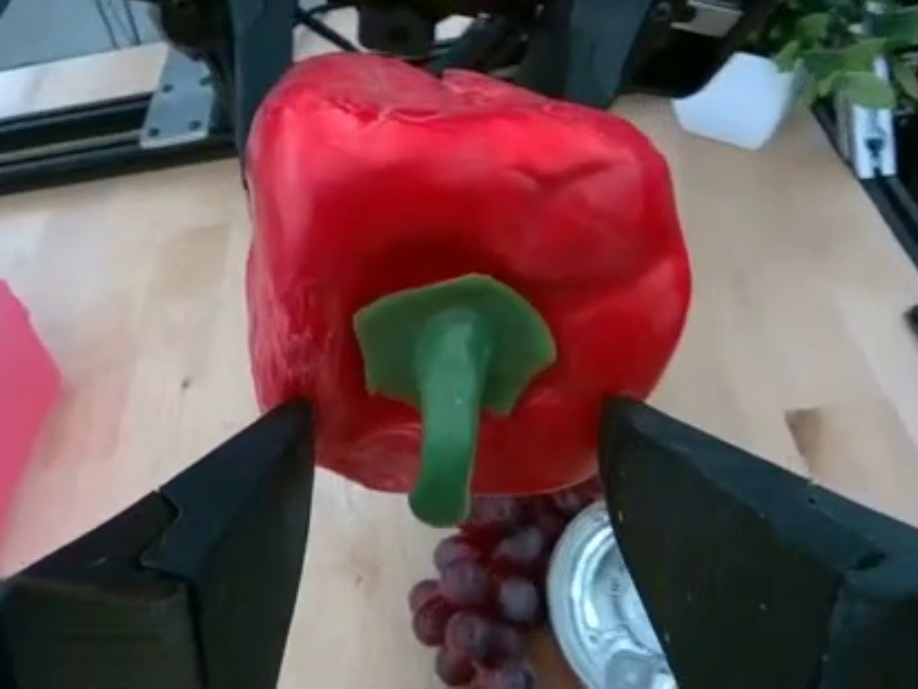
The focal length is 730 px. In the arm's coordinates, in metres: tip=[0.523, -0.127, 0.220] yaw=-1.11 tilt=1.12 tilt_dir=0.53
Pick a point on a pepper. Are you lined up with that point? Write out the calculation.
Pepper: at (473, 284)
Where the gripper would land, going straight down: (453, 422)
Offset right in the picture ≈ 0.005 m
Offset up in the picture ≈ 0.008 m
Picture right, in the arm's axes = (cos(yaw), sin(yaw)) = (cos(-1.11), sin(-1.11)) = (0.445, -0.896)
Picture up, in the arm's axes = (-sin(yaw), cos(yaw)) = (0.896, 0.445)
Move = offset right × picture right + offset up × picture up = 0.005 × (0.445, -0.896) + 0.008 × (0.896, 0.445) = (0.009, -0.001) m
Target = tip + move = (0.523, -0.127) + (0.009, -0.001) = (0.532, -0.128) m
Distance to move = √(0.009² + (-0.001)²) = 0.009 m
Lined up (within 0.02 m)? 0.009 < 0.02, so yes
